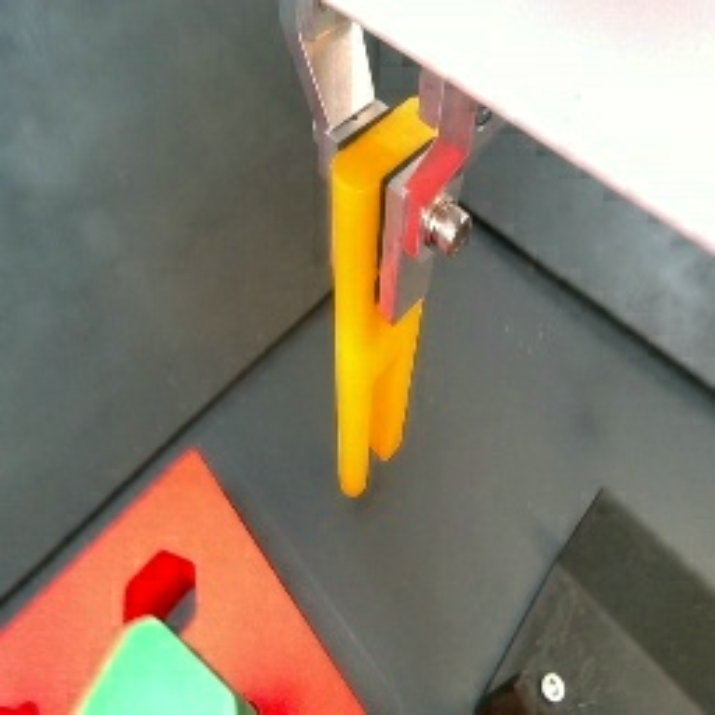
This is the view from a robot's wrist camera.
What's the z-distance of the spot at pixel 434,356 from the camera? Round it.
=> 32 centimetres
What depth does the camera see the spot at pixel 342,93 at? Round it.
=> 13 centimetres
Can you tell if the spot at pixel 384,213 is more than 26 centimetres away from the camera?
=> No
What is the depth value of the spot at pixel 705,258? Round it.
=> 29 centimetres
